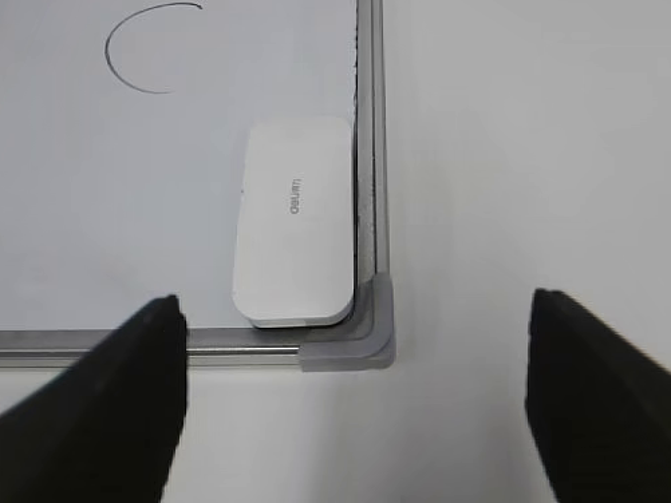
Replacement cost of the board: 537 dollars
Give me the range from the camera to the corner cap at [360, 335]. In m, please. 0.338
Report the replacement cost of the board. The replacement cost of the board is 537 dollars.
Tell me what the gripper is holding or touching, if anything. The gripper isn't holding or touching anything.
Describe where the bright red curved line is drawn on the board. The curved line near the top left of the board is dark, not red.
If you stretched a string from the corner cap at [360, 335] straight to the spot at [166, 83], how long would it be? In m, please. 0.230
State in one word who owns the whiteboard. Unknown
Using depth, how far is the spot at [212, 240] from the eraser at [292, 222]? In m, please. 0.054
